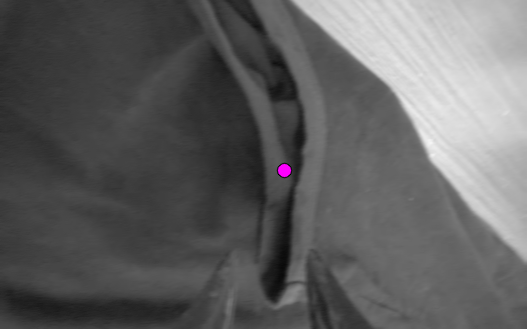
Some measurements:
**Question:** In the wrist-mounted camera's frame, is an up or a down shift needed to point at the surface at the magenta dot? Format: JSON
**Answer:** {"estimate": "up"}

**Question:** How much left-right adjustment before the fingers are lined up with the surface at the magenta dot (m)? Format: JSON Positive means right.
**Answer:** {"right_m": 0.012}

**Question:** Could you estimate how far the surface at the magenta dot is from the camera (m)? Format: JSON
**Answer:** {"estimate_m": 0.121}

